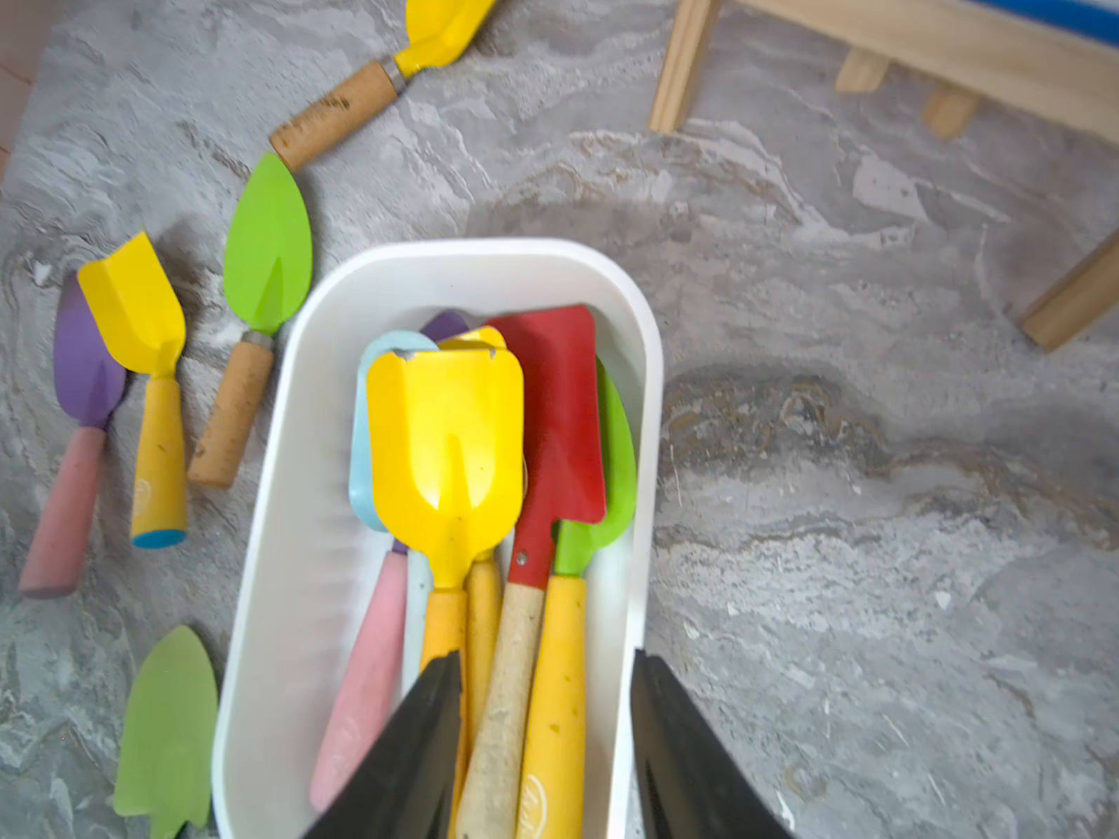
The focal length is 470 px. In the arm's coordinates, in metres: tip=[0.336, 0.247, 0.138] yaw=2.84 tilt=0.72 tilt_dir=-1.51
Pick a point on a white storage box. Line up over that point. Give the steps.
White storage box: at (313, 554)
Where the gripper would land: (635, 589)
Offset right in the picture ≈ -0.142 m
Offset up in the picture ≈ 0.013 m
Picture right, in the arm's axes = (cos(yaw), sin(yaw)) = (cos(2.84), sin(2.84)) = (-0.955, 0.297)
Picture up, in the arm's axes = (-sin(yaw), cos(yaw)) = (-0.297, -0.955)
Move = offset right × picture right + offset up × picture up = -0.142 × (-0.955, 0.297) + 0.013 × (-0.297, -0.955) = (0.132, -0.055) m
Goal = tip + move = (0.336, 0.247) + (0.132, -0.055) = (0.468, 0.192) m
Distance to move = √(0.132² + (-0.055)²) = 0.143 m
Lined up already (within 0.02 m)? 0.143 ≥ 0.02, so no
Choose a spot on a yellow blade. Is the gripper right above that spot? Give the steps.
Yellow blade: at (126, 289)
Where the gripper would land: (635, 589)
Offset right in the picture ≈ -0.334 m
Offset up in the picture ≈ 0.168 m
Picture right, in the arm's axes = (cos(yaw), sin(yaw)) = (cos(2.84), sin(2.84)) = (-0.955, 0.297)
Picture up, in the arm's axes = (-sin(yaw), cos(yaw)) = (-0.297, -0.955)
Move = offset right × picture right + offset up × picture up = -0.334 × (-0.955, 0.297) + 0.168 × (-0.297, -0.955) = (0.269, -0.260) m
Goal = tip + move = (0.336, 0.247) + (0.269, -0.260) = (0.605, -0.013) m
Distance to move = √(0.269² + (-0.260)²) = 0.374 m
Lined up (within 0.02 m)? 0.374 ≥ 0.02, so no
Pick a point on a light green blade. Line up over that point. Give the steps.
Light green blade: at (266, 260)
Where the gripper would land: (635, 589)
Offset right in the picture ≈ -0.225 m
Offset up in the picture ≈ 0.178 m
Picture right, in the arm's axes = (cos(yaw), sin(yaw)) = (cos(2.84), sin(2.84)) = (-0.955, 0.297)
Picture up, in the arm's axes = (-sin(yaw), cos(yaw)) = (-0.297, -0.955)
Move = offset right × picture right + offset up × picture up = -0.225 × (-0.955, 0.297) + 0.178 × (-0.297, -0.955) = (0.162, -0.237) m
Goal = tip + move = (0.336, 0.247) + (0.162, -0.237) = (0.498, 0.010) m
Distance to move = √(0.162² + (-0.237)²) = 0.287 m
Lined up already (within 0.02 m)? 0.287 ≥ 0.02, so no
